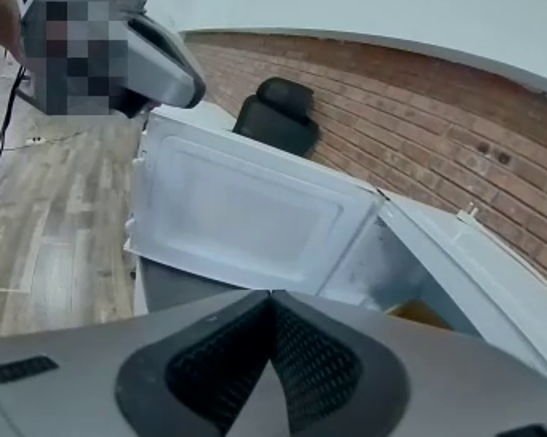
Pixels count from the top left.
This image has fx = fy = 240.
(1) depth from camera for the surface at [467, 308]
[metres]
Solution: 0.21
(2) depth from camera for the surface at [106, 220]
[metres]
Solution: 1.28
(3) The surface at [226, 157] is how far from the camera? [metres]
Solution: 0.30
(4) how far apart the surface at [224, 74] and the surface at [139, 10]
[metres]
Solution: 2.06
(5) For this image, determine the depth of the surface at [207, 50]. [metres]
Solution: 2.27
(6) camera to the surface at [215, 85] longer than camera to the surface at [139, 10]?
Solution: yep
